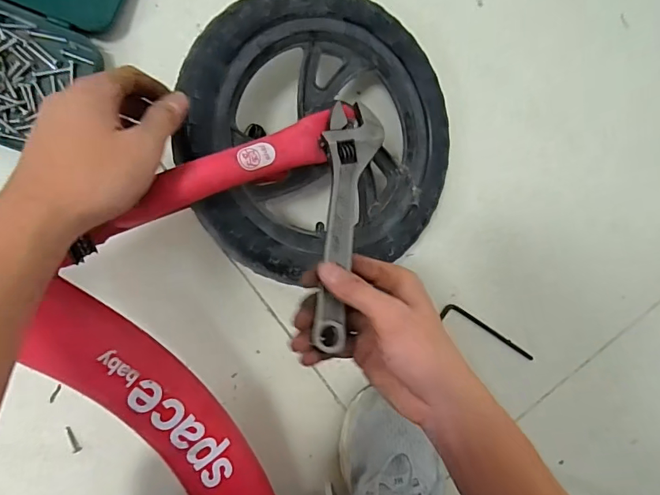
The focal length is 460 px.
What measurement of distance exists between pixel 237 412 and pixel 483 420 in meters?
0.276

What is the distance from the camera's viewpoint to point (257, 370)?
0.476 metres

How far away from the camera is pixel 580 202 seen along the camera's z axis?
0.518 m

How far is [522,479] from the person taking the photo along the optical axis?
281 millimetres

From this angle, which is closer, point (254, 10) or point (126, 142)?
point (126, 142)

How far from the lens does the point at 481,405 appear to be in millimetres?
289

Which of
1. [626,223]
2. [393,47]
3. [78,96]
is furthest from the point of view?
[626,223]

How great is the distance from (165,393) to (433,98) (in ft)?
1.154

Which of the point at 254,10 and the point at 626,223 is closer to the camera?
the point at 254,10

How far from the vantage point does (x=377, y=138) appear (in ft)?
1.165

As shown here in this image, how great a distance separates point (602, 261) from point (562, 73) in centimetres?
21.8

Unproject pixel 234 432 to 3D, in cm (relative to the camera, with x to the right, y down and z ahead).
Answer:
(-8.0, 15.5, 38.2)

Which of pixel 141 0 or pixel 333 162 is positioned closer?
pixel 333 162

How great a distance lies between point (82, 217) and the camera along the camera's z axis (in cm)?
24.0

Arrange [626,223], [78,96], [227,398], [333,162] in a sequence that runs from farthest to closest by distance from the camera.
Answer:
1. [626,223]
2. [227,398]
3. [333,162]
4. [78,96]

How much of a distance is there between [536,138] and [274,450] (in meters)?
0.440

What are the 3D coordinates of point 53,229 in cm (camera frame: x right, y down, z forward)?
(-13.7, -0.9, 22.6)

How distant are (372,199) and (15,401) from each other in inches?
15.79

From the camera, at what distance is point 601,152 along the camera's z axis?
51.6cm

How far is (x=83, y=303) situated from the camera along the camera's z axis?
1.047ft

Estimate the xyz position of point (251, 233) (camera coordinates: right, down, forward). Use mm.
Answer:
(-65, -12, 378)

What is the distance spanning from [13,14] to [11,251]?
13.41 inches

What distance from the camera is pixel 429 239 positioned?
496mm
